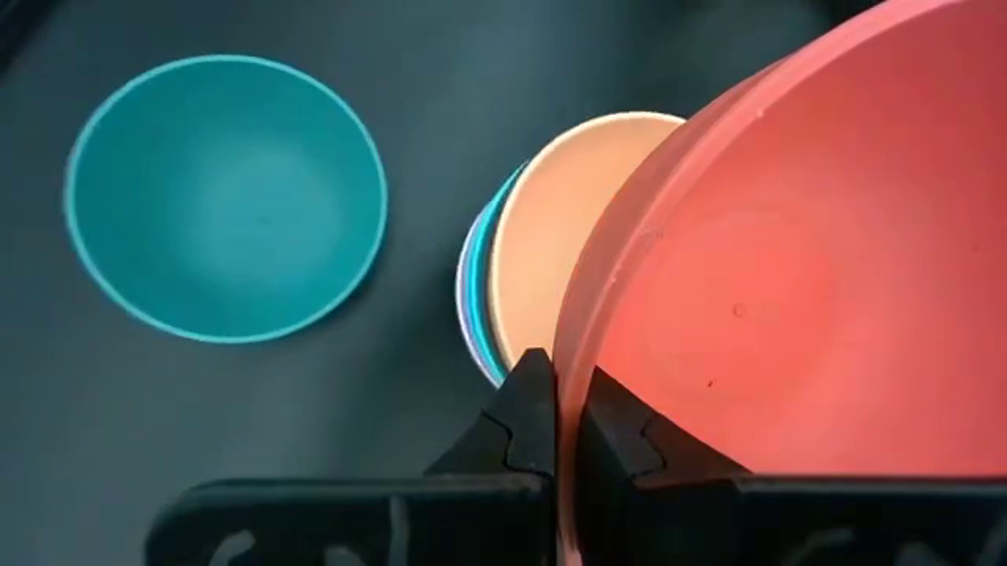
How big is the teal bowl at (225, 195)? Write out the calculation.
Real size ≈ 14.9 cm
Edges: (225, 55), (225, 343)
Size in pixels = 343 − 55 = 288 px
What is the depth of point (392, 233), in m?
0.347
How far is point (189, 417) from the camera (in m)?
0.311
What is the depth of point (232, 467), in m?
0.314
